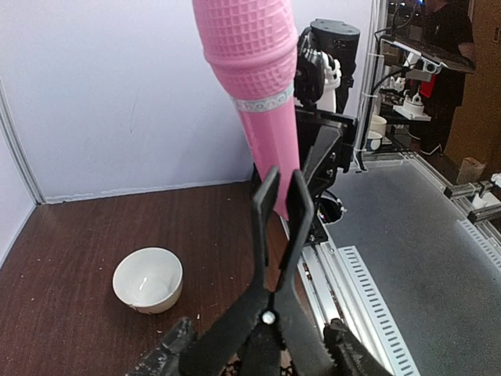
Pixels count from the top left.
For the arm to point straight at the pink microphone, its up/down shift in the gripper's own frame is one hundred six millimetres up.
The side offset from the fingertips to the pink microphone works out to five millimetres left.
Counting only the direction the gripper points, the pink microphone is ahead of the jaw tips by forty-five millimetres.
